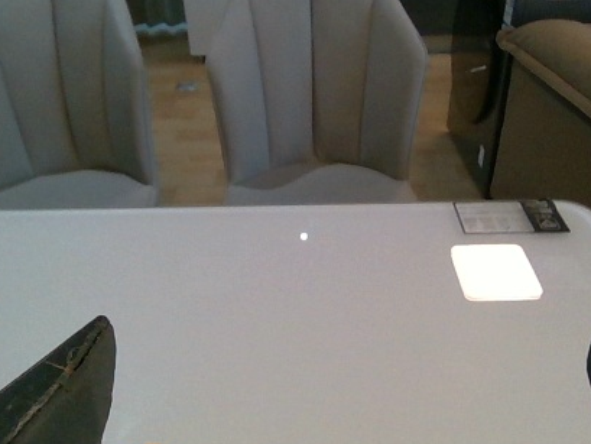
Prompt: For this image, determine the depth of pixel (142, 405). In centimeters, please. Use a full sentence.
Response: The camera is separated from pixel (142, 405) by 52.9 centimeters.

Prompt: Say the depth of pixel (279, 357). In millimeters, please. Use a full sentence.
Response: The camera sees pixel (279, 357) at a depth of 582 millimeters.

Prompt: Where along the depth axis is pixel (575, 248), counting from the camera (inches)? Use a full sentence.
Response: The depth of pixel (575, 248) is 28.5 inches.

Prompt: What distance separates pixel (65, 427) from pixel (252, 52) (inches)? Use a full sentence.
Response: The Euclidean distance from pixel (65, 427) to pixel (252, 52) measures 48.5 inches.

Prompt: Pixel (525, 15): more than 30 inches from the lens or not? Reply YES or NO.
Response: YES

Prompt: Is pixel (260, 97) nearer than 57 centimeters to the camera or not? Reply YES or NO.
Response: NO

